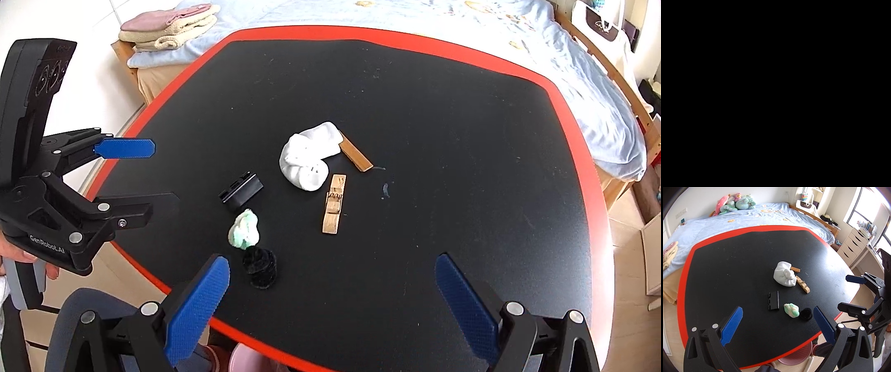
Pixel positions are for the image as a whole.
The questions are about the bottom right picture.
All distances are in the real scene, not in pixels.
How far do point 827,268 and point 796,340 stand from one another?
27.6cm

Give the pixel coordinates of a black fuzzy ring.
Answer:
(805, 314)

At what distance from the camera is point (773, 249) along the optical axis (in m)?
0.298

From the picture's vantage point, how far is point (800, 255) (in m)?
0.307

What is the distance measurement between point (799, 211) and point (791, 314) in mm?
1476

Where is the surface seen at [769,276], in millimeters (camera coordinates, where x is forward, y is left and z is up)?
(233, 22, 18)

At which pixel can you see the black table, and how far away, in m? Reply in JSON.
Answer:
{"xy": [734, 267], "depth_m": 0.230}

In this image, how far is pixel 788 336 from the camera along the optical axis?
16.2 cm

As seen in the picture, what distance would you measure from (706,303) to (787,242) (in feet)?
1.188

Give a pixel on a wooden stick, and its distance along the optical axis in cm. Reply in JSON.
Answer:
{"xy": [795, 269], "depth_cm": 25.6}

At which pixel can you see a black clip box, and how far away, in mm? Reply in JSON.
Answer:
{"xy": [773, 302], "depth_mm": 193}

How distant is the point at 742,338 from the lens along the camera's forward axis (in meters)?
0.142

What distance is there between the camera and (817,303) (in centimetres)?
21.5

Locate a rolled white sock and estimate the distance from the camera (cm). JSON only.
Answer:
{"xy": [785, 276], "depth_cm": 20.2}

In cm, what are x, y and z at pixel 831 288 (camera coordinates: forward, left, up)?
(25.1, -17.7, -1.8)

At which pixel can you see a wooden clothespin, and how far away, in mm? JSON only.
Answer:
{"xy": [803, 284], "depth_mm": 229}

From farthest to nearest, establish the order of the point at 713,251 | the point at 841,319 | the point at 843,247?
the point at 843,247
the point at 841,319
the point at 713,251

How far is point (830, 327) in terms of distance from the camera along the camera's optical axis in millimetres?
65

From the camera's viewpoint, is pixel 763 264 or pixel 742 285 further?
pixel 763 264

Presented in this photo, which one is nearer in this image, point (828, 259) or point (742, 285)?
point (742, 285)

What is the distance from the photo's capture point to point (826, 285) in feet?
0.833

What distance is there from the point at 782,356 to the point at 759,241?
37.4cm

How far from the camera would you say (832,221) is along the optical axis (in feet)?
4.340
